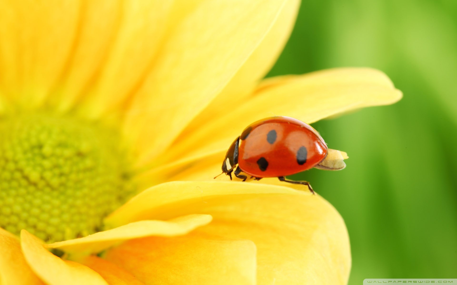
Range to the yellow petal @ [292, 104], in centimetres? Depth: 4.6 cm.
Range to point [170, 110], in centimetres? Depth: 5.2 cm.
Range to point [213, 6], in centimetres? Depth: 4.9 cm.
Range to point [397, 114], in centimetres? Depth: 5.3 cm.
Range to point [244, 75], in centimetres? Depth: 5.2 cm.
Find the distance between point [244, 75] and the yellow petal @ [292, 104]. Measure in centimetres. Around 0.7 cm.
